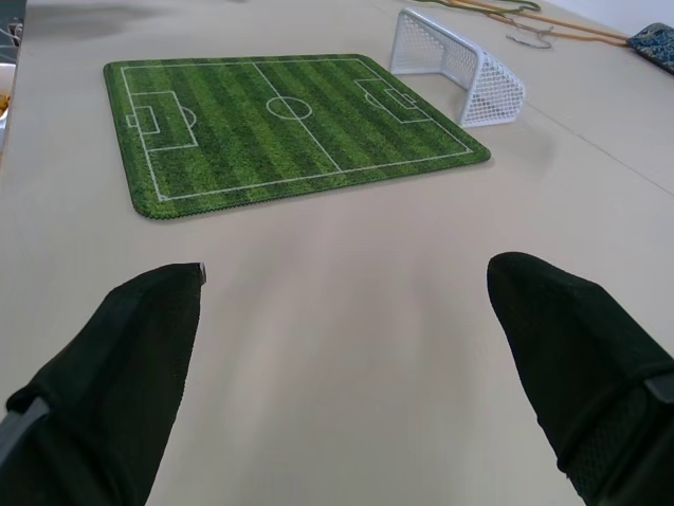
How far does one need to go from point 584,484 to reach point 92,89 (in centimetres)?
34.3

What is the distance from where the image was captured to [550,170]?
0.292m

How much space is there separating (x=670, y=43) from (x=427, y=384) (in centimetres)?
64.4

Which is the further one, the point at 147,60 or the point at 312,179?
the point at 147,60

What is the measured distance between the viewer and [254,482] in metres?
0.122

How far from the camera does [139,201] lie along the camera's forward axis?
0.680 ft

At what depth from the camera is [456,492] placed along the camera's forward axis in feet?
0.415

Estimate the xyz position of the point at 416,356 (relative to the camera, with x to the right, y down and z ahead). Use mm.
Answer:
(31, 40, 163)

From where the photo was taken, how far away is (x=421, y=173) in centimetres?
26.6

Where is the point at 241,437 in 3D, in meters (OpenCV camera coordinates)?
(-0.030, 0.059, 0.132)

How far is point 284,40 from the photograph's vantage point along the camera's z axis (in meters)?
0.413

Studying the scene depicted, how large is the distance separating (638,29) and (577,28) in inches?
3.91

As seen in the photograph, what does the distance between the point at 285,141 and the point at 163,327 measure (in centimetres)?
20.9

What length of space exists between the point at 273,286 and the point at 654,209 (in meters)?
0.256

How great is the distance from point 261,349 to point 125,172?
5.42 inches

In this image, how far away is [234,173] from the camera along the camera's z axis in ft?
0.774

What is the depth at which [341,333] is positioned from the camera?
167 millimetres

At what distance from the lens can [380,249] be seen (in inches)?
8.14

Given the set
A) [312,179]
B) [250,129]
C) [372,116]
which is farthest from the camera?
[372,116]

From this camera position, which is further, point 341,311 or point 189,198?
point 189,198

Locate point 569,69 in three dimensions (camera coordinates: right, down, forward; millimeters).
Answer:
(275, -217, 489)

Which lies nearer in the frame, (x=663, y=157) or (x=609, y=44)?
(x=663, y=157)

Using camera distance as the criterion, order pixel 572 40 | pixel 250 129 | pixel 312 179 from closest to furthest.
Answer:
pixel 312 179 < pixel 250 129 < pixel 572 40
